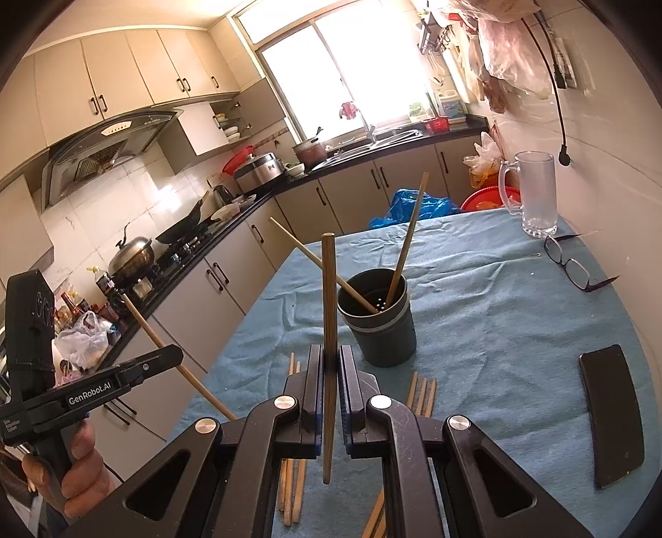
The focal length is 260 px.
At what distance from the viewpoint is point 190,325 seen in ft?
3.30

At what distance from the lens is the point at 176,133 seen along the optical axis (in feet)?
4.15

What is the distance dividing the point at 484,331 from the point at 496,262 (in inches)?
5.85

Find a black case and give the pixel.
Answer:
(612, 414)

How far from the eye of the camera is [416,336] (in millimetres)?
326

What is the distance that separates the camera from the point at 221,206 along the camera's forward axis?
1.79m

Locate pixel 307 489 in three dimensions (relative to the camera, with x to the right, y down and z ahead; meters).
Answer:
(-0.020, 0.219, 0.208)

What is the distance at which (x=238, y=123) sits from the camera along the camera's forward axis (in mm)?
1821

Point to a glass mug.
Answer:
(534, 193)

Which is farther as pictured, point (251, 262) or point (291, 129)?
point (291, 129)

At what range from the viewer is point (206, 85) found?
50.81 inches

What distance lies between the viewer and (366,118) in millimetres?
1651

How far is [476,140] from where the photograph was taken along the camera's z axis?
3.385 ft

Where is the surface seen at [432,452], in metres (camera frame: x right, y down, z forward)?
(0.033, 0.053, 0.062)

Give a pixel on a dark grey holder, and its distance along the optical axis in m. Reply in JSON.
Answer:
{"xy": [383, 327], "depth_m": 0.257}

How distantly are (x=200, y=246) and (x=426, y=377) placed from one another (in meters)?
1.18

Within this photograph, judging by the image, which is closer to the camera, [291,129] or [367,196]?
[367,196]

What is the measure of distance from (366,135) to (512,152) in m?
1.25

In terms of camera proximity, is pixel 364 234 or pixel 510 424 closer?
pixel 510 424

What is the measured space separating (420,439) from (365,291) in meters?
0.26
